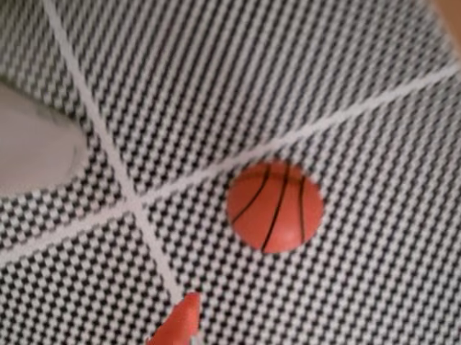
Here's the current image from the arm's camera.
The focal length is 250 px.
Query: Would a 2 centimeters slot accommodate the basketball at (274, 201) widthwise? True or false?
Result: False.
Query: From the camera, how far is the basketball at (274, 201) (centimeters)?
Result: Measured from the camera, the basketball at (274, 201) is 13.8 centimeters away.
